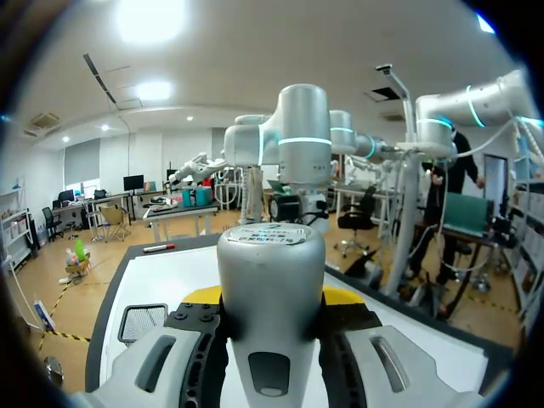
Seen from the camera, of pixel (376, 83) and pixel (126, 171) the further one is pixel (126, 171).
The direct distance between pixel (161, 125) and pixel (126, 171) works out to five feet.
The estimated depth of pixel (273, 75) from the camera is seven feet.
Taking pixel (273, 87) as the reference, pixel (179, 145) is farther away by five feet.
